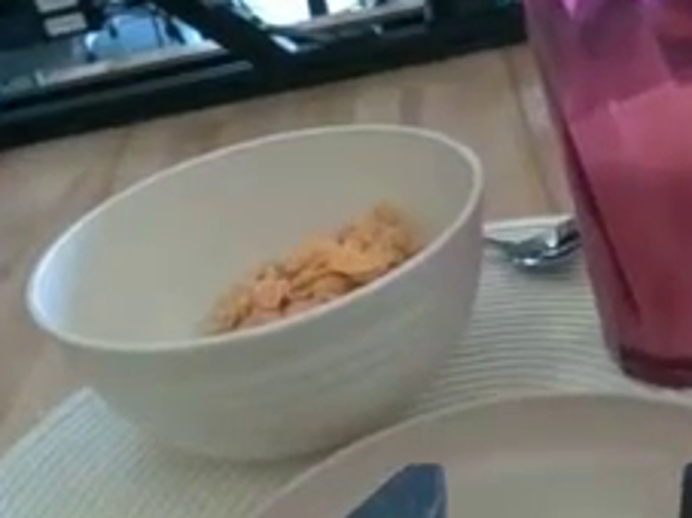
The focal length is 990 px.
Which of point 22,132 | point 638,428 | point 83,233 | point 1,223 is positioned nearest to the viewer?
point 638,428

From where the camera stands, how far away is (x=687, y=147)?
267 millimetres

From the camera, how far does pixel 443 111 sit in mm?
609

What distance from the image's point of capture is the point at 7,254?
1.859 feet

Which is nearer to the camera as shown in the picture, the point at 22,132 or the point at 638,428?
the point at 638,428

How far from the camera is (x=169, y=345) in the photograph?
11.22 inches

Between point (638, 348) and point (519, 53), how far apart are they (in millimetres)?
396

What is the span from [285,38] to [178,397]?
17.84 inches

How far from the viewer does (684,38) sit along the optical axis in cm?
25.0

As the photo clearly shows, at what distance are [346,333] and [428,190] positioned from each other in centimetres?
10.5

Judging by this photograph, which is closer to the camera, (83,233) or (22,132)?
(83,233)

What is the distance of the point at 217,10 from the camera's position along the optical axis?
27.31 inches

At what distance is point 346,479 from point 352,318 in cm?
5.1

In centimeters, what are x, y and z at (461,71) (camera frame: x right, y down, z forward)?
(7.9, -12.3, 66.8)

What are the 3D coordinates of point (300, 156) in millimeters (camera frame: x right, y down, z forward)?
(-16, -40, 405)

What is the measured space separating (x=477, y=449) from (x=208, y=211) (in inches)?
6.21

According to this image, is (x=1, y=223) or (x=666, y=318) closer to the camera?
(x=666, y=318)

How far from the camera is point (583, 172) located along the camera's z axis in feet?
0.962

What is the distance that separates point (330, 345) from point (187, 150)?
39.2 cm

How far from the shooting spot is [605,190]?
289 millimetres

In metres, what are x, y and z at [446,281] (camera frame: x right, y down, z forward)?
(0.031, 0.007, 0.302)

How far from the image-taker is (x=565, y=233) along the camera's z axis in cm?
42.1

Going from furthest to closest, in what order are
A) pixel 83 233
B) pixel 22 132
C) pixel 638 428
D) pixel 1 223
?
pixel 22 132, pixel 1 223, pixel 83 233, pixel 638 428
